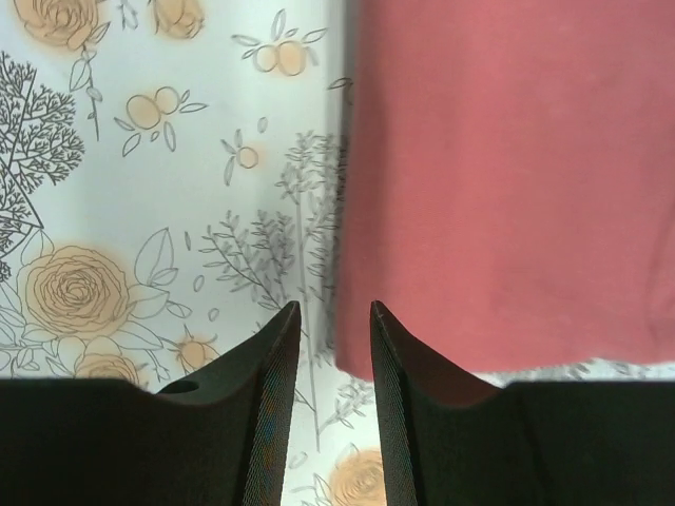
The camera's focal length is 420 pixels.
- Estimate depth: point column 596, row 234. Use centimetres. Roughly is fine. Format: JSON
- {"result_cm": 20}
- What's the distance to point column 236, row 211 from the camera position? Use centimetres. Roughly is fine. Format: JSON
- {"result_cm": 17}
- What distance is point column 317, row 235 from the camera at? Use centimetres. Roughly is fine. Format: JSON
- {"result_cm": 18}
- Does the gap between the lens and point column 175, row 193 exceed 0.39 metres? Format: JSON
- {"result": false}
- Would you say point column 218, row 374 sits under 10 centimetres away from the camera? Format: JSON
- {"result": true}
